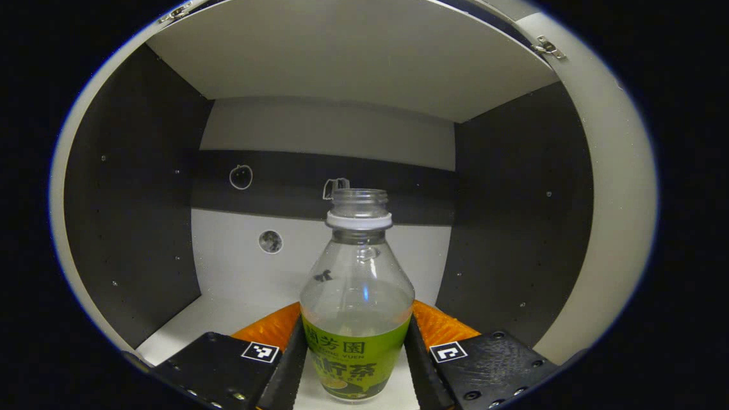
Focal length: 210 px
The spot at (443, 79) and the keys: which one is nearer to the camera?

not in the image

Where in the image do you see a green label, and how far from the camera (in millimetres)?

(357, 350), 71mm

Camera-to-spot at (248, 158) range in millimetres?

283

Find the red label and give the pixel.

not in frame

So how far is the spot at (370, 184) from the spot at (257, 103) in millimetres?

257

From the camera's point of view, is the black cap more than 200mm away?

not in this picture

